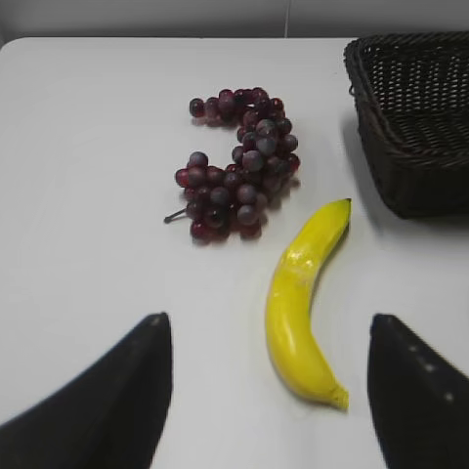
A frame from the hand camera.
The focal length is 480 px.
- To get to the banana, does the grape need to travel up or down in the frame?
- down
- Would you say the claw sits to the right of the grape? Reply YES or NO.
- YES
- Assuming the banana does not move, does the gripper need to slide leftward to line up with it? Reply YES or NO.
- NO
